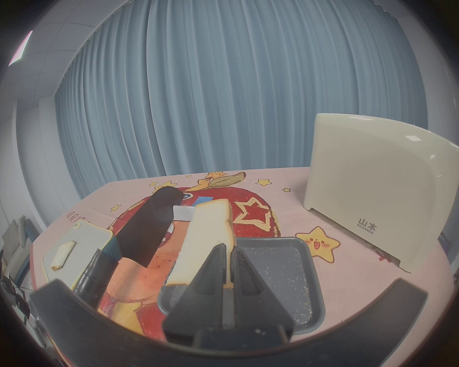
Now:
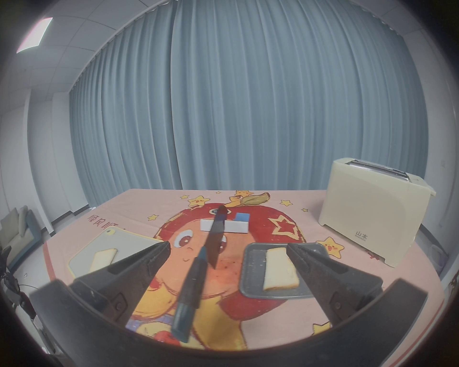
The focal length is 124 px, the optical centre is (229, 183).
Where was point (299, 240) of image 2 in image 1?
[269, 233]
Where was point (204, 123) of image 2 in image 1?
[183, 106]
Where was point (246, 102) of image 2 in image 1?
[225, 79]
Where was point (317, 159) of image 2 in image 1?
[309, 137]
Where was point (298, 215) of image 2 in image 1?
[277, 197]
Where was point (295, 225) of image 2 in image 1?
[268, 210]
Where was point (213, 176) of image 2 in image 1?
[198, 162]
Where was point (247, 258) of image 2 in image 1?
hidden
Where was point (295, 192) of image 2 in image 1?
[279, 169]
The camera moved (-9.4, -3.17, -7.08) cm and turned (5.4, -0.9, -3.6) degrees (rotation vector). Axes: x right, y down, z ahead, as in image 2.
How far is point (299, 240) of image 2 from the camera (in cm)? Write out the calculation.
Same point in image 1: (269, 233)
Lens distortion: too large to triangulate
Depth ~ 23.1 cm
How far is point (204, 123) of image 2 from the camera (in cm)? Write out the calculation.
Same point in image 1: (183, 106)
Lens distortion: too large to triangulate
Depth ~ 92.0 cm
